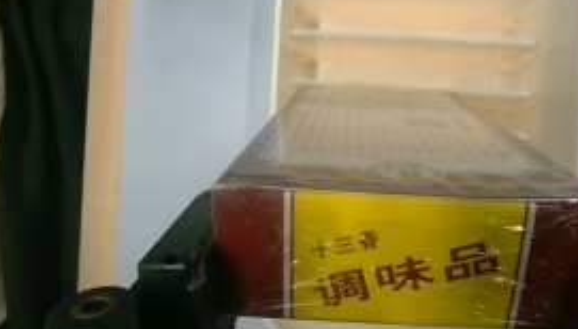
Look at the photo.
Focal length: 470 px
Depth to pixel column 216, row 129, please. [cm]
About 30.6 cm.
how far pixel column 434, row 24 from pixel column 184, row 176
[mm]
About 181 mm.
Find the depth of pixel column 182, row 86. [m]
About 0.310 m.
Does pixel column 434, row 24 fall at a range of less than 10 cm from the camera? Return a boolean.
False
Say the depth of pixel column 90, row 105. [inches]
About 13.2 in.
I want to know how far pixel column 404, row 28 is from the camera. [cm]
About 28.6 cm.
